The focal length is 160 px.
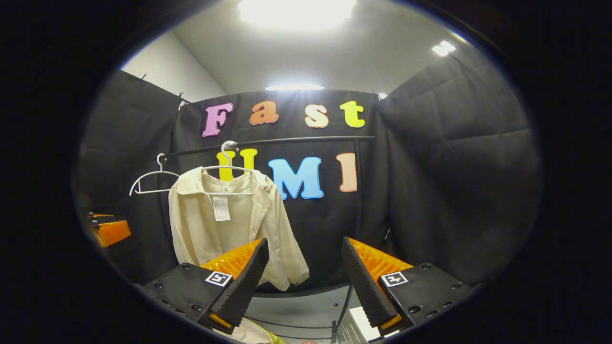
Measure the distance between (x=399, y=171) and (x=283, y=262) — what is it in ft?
3.08

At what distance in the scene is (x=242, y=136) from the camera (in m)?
1.01

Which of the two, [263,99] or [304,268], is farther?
[263,99]

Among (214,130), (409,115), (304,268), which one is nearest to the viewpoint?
(304,268)

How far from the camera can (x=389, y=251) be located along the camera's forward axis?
0.92 m

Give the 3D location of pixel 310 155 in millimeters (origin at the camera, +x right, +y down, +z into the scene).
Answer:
(22, -151, 1023)

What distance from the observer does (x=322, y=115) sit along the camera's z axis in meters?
1.06

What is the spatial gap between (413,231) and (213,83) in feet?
10.37

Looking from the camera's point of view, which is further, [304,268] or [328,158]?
[328,158]

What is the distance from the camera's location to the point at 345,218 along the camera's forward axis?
1053 millimetres

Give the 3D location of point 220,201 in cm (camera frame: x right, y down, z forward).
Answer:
(-27.7, 9.5, 42.8)

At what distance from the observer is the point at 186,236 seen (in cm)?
31.7

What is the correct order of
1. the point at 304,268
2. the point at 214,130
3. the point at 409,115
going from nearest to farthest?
the point at 304,268 → the point at 409,115 → the point at 214,130

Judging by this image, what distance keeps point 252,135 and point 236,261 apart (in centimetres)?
105.9

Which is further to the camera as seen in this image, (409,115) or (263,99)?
(263,99)

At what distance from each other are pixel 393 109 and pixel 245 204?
46.12 inches

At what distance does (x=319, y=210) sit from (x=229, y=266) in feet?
3.20

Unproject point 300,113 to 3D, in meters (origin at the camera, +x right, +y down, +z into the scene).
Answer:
(-0.050, -0.518, 1.046)

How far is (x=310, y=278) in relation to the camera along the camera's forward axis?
1.05 m

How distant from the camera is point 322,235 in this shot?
1039 mm

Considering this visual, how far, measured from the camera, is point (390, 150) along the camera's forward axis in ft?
3.33

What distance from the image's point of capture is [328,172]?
40.63 inches

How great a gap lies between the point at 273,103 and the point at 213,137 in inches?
21.61
